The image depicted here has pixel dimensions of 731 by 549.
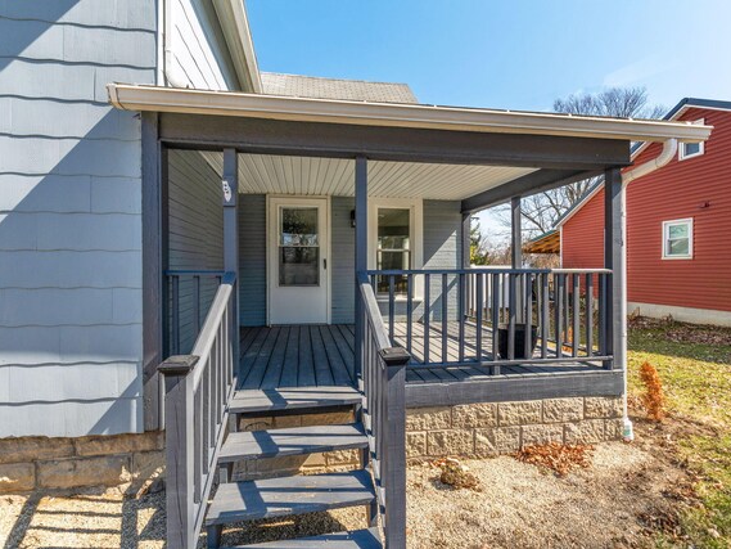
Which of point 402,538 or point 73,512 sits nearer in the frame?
point 402,538

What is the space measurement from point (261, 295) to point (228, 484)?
12.2 feet

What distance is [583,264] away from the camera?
12.1m

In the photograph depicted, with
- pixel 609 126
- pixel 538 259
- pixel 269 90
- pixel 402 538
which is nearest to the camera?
pixel 402 538

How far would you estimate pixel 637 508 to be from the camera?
7.96 feet

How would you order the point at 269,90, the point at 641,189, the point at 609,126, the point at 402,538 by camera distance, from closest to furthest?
the point at 402,538 → the point at 609,126 → the point at 269,90 → the point at 641,189

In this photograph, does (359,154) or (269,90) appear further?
(269,90)

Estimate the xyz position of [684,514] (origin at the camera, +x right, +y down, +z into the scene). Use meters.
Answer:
(2.01, 1.52, 2.33)

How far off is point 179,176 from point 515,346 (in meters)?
3.41

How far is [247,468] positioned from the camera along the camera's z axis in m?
2.76

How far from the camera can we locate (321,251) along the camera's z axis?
580 cm

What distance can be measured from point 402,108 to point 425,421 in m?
2.39

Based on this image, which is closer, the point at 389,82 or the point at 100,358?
the point at 100,358

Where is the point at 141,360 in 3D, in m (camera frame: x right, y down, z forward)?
(-1.53, 0.59, 2.55)

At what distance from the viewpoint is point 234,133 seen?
8.80ft

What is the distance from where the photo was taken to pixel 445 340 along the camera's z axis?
307 cm

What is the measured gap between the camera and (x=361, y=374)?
116 inches

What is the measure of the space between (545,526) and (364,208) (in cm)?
245

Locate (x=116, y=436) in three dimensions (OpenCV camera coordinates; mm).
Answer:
(-1738, 1129, 2599)

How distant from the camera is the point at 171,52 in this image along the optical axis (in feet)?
9.09

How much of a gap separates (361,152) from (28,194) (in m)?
2.27

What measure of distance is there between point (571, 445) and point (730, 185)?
8747 mm

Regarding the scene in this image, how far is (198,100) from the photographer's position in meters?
2.42
